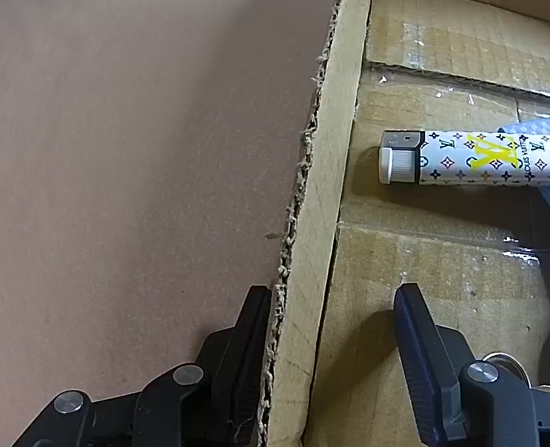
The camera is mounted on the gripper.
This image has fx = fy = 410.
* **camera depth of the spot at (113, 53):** 19.5 centimetres.
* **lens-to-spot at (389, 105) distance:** 16.5 centimetres.
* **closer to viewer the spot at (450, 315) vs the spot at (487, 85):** The spot at (450, 315).
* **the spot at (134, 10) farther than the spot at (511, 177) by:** 8.4 centimetres.
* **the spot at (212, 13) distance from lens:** 20.3 centimetres.
